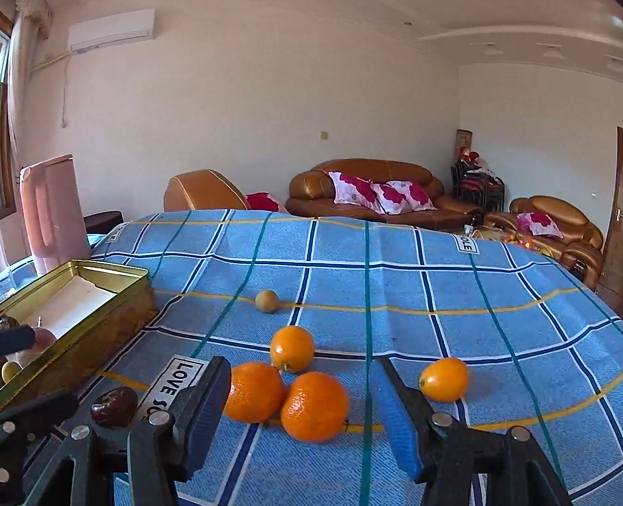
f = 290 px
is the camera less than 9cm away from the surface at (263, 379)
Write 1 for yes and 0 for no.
0
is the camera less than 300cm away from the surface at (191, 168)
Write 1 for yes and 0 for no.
1
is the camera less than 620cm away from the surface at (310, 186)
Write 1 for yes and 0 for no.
1
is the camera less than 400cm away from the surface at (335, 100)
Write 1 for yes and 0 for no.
1
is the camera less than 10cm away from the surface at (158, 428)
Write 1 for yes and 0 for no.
1
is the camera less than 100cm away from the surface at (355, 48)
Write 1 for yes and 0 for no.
0
